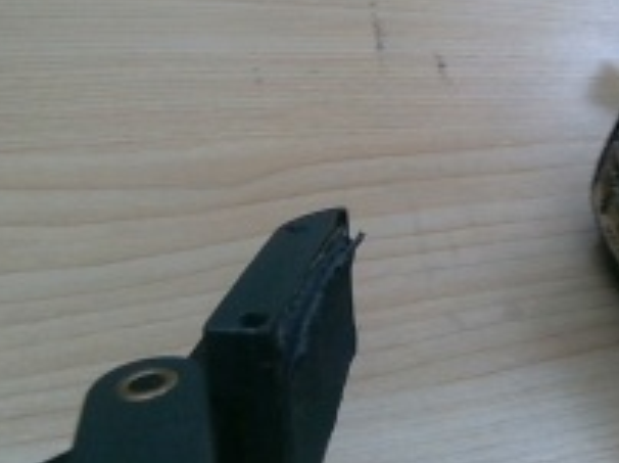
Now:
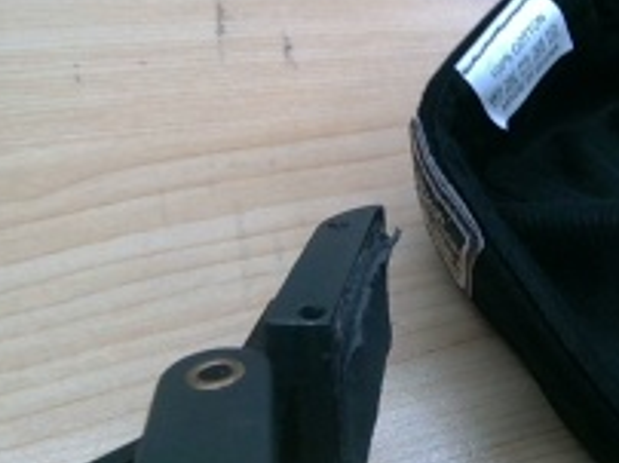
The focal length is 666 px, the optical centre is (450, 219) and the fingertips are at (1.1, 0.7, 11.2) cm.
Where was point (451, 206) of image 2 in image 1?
out of view
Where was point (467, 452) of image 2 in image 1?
out of view
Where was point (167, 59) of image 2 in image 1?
[335, 69]
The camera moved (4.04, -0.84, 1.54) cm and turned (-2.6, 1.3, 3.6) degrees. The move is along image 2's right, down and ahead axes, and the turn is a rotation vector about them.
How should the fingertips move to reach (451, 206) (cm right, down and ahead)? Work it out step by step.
Same point in image 1: out of view, so can't triangulate
Estimated depth ≈ 11.6 cm
Right of the camera = (x − centre x) × depth / focal length = (451 − 450) × 11.6 / 666 = 0.0 cm
Down from the camera = (y − centre y) × depth / focal length = (206 − 219) × 11.6 / 666 = -0.2 cm
Offset = (right, down, depth) − fingertips = (0.0, -0.2, 11.6) − (1.1, 0.7, 11.2) = (-1.1, -0.9, 0.4) cm
Would closing now pinch that exact spot? maybe
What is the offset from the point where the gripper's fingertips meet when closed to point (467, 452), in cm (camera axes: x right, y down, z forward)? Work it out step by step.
Same point in image 1: out of view, so can't triangulate
Estimated depth ≈ 14.6 cm
Right of the camera = (x − centre x) × depth / focal length = (467 − 450) × 14.6 / 666 = 0.4 cm
Down from the camera = (y − centre y) × depth / focal length = (452 − 219) × 14.6 / 666 = 5.1 cm
Offset = (right, down, depth) − fingertips = (0.4, 5.1, 14.6) − (1.1, 0.7, 11.2) = (-0.7, 4.4, 3.4) cm
Would closing now pinch that exact spot? no
